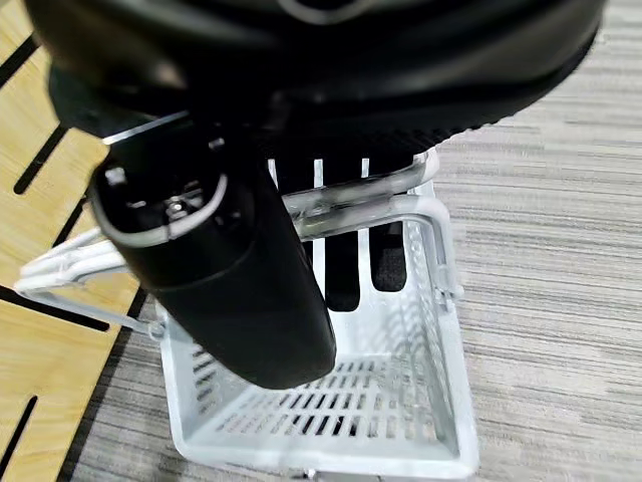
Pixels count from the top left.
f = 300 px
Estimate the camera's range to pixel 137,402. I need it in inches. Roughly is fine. 25 inches
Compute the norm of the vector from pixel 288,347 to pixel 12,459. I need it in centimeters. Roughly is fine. 60 centimeters
